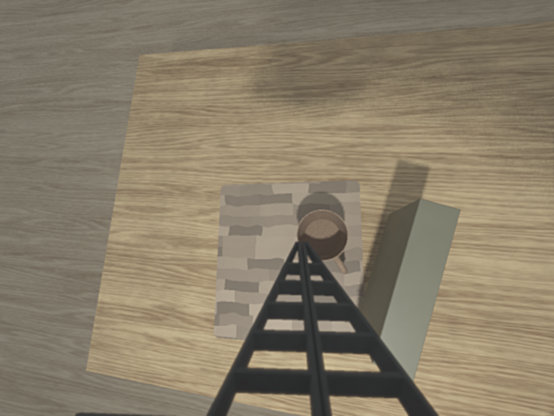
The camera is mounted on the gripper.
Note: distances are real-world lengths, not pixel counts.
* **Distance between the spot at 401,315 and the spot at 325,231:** 19.6 cm
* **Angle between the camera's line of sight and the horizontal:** 76 degrees
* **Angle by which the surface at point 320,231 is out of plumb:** 90 degrees
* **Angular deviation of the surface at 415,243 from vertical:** 90 degrees
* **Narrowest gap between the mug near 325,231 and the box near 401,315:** 4.2 cm
